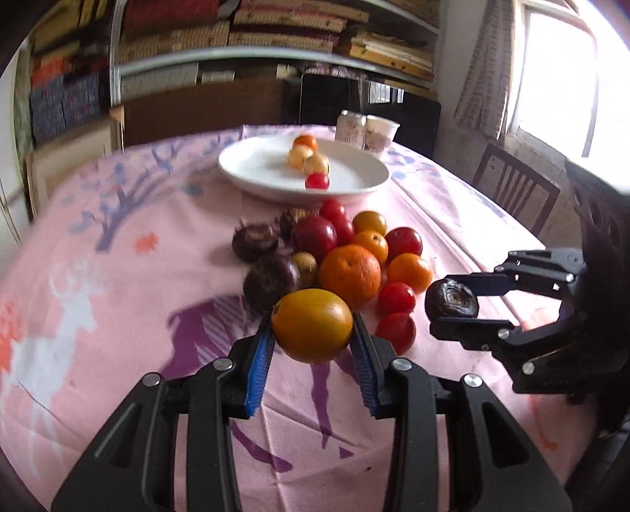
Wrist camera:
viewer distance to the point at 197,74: 80.4 centimeters
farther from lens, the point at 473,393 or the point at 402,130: The point at 402,130
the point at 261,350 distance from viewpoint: 8.9 centimeters
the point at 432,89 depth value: 124.0 centimeters
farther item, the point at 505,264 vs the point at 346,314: The point at 505,264
